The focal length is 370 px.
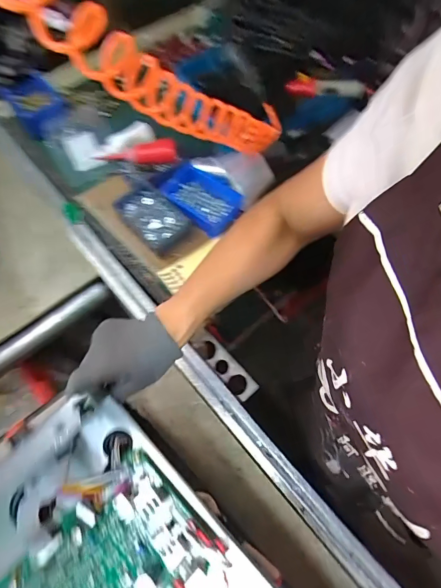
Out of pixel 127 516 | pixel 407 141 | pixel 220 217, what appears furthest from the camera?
pixel 220 217

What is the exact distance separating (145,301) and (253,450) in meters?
0.333

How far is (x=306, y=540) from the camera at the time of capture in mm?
558

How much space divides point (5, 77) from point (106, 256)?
948 millimetres

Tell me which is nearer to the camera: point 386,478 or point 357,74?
point 386,478

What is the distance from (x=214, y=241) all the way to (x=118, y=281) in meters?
0.207

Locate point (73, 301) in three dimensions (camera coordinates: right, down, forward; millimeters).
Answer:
(-291, 14, 725)

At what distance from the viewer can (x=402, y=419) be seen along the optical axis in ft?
0.757

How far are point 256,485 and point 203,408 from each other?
5.76 inches

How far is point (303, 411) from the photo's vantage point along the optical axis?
3.719 ft

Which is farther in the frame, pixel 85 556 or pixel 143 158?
pixel 143 158

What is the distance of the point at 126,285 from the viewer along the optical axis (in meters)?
0.724

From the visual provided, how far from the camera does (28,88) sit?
34.77 inches

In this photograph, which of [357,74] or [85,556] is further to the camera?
[357,74]

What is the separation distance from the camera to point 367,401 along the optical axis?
256 millimetres

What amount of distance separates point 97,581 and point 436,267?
358 mm

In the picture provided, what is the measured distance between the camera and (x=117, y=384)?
0.382m

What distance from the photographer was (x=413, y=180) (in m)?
0.220

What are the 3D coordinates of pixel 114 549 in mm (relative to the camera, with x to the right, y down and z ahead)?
(-92, 223, 318)

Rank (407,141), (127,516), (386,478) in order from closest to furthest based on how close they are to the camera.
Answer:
(407,141) < (386,478) < (127,516)

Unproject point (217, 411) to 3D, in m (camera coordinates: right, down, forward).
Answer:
(-0.005, 0.203, 0.632)

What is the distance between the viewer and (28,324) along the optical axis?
701 millimetres

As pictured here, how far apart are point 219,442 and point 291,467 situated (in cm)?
12.4
